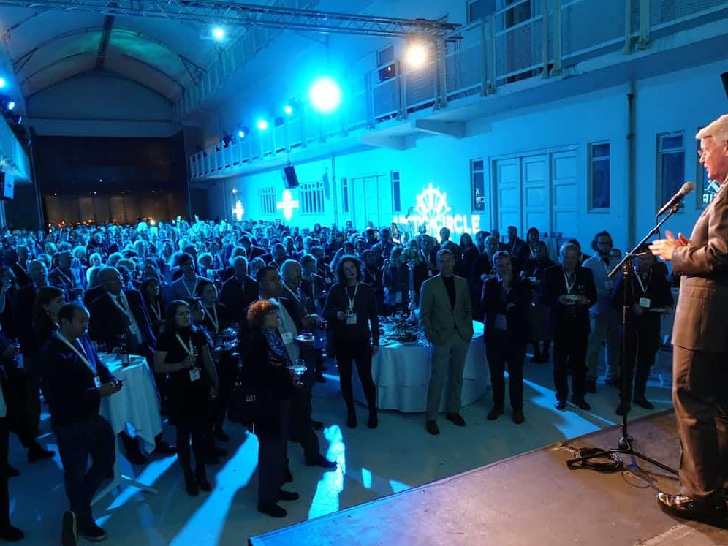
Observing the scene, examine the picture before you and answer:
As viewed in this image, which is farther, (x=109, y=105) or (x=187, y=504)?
(x=109, y=105)

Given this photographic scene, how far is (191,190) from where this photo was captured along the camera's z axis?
36784mm

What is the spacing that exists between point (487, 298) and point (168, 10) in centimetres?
908

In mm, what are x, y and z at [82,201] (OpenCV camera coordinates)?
(-18407, -4673, 34801)

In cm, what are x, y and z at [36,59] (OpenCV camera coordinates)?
(-1584, -1031, 2575)

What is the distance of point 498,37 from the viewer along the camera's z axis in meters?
10.0

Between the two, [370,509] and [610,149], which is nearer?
[370,509]

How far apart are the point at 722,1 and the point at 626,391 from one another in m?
5.23

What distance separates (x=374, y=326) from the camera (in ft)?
18.7

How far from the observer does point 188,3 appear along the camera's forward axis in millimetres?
10762

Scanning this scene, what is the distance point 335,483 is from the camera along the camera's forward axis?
4.66 meters

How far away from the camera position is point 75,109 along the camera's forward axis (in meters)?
33.6

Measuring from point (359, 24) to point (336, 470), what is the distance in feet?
49.1

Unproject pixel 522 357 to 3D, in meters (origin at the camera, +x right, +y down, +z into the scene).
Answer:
(1.69, 0.89, 5.75)

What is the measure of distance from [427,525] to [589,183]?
863cm

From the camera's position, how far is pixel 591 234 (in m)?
10.0

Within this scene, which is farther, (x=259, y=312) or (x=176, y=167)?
(x=176, y=167)

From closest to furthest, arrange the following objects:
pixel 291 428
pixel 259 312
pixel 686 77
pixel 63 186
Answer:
1. pixel 259 312
2. pixel 291 428
3. pixel 686 77
4. pixel 63 186

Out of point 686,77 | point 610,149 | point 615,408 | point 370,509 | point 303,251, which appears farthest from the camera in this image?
point 303,251

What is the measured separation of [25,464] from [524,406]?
17.3 feet

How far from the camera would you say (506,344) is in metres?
5.66

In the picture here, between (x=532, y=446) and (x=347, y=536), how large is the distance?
2.92m

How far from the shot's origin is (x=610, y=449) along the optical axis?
11.8 feet
